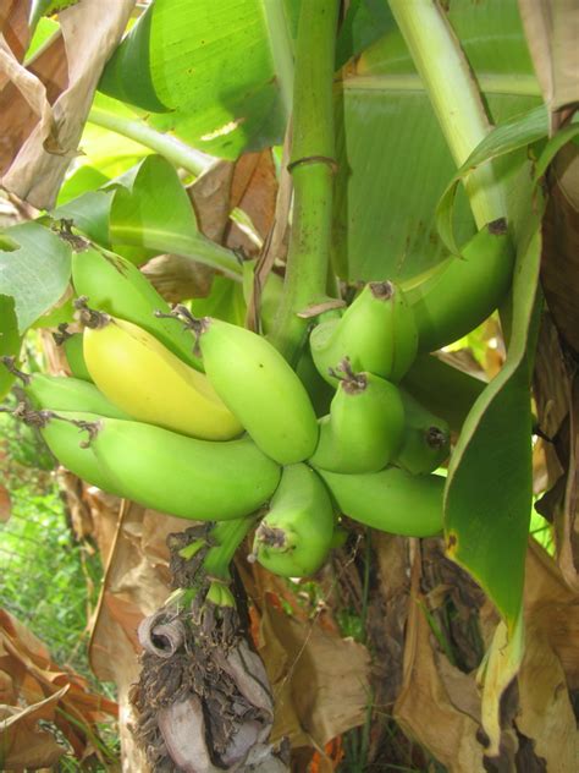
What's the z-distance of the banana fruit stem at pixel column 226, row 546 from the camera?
around 74.1 cm
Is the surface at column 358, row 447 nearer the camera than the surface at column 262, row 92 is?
yes
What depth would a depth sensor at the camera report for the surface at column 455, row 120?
around 74.3 cm
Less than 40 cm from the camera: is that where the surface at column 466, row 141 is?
no
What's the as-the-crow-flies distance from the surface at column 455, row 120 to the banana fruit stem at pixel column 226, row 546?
around 28.7 cm
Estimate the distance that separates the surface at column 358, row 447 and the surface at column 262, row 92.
around 40.9 cm
